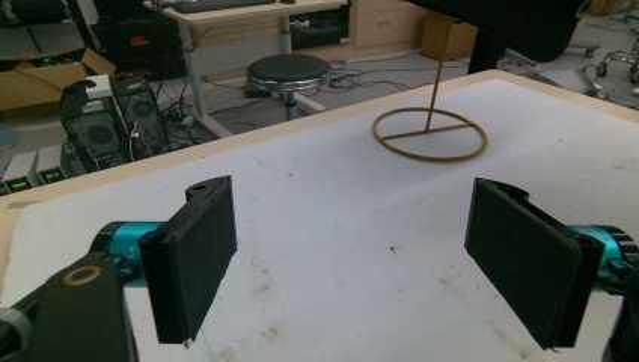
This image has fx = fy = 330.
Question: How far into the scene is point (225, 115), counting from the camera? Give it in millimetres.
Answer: 2044

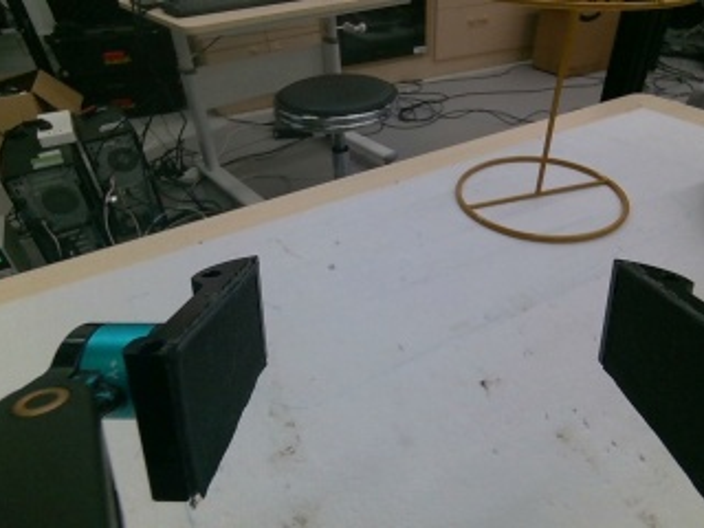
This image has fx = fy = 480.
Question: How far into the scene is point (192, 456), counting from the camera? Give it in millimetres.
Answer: 72

